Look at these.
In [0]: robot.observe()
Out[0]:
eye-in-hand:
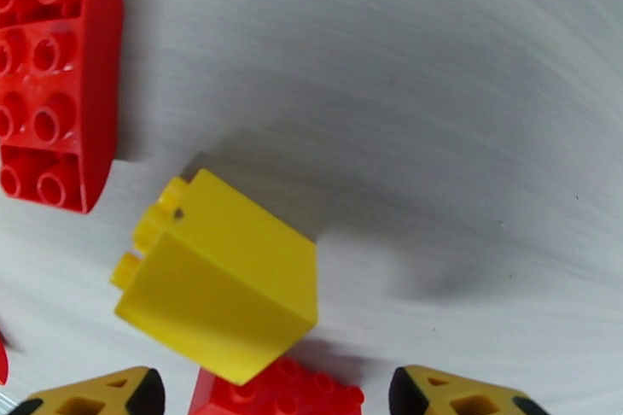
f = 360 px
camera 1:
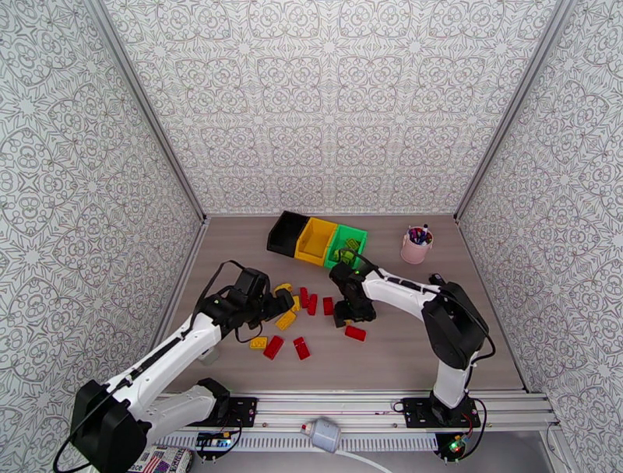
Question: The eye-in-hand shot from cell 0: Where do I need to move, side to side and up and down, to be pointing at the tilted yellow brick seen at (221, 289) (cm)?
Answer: 1.4 cm to the left, then 4.1 cm up.

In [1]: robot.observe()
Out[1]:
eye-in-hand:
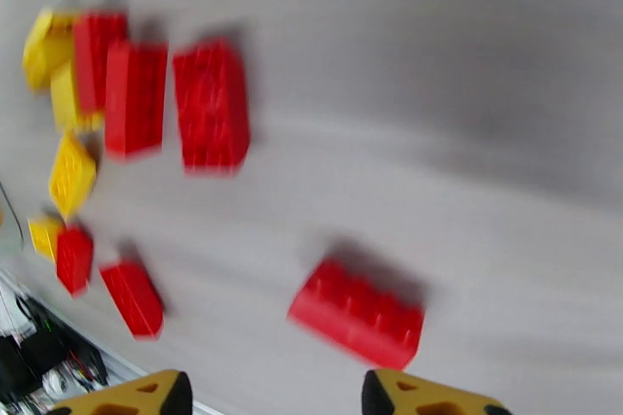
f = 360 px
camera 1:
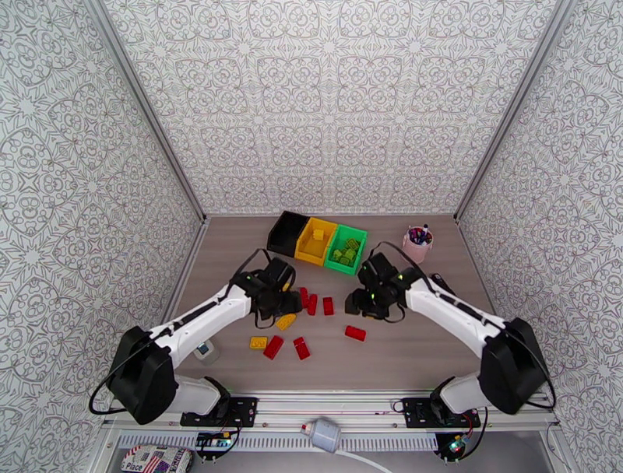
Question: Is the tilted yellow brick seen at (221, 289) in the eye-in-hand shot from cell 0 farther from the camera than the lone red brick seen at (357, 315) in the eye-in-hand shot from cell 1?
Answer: No.

